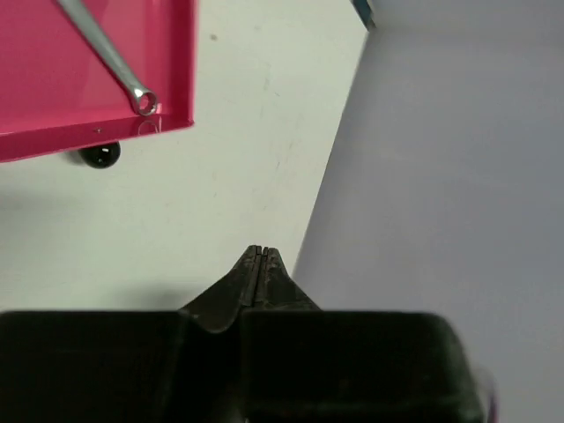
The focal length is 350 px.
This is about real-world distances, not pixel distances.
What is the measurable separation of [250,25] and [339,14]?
0.242 meters

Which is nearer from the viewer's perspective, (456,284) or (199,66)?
(199,66)

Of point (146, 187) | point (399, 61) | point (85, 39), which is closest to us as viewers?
point (85, 39)

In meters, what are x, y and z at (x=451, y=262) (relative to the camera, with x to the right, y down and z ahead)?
(0.336, 0.090, 0.655)

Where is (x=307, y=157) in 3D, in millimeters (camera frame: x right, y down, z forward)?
(58, -105, 630)

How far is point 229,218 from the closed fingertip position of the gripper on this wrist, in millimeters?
344

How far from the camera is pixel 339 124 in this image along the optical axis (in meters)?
0.750

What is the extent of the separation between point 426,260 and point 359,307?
2.168ft

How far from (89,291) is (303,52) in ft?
1.418

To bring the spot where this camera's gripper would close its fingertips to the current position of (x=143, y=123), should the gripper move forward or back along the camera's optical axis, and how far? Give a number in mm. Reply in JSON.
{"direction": "forward", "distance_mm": 146}

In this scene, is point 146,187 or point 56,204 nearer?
point 56,204

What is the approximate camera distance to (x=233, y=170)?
18.29 inches

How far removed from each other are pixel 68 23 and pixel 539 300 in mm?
748

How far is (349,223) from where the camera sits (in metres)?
0.757

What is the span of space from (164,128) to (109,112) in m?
0.046

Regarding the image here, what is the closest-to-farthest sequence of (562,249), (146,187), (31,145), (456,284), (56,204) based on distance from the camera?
(31,145), (56,204), (146,187), (562,249), (456,284)

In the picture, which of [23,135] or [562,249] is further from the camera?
[562,249]

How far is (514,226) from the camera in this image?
605 millimetres

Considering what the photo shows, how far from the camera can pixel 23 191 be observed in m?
0.260

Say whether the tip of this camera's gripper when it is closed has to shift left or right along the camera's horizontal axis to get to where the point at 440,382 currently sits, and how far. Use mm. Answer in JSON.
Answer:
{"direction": "right", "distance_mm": 21}

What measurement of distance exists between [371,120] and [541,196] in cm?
33.7

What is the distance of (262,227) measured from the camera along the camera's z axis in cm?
57.1

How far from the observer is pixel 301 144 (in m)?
0.600

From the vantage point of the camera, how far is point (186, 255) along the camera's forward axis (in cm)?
43.5

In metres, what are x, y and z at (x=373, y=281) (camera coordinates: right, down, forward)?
(0.207, 0.141, 0.730)

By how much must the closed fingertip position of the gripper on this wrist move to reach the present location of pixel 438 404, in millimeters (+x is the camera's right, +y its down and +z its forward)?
(21, 1, -117)

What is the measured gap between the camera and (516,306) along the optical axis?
1.976 feet
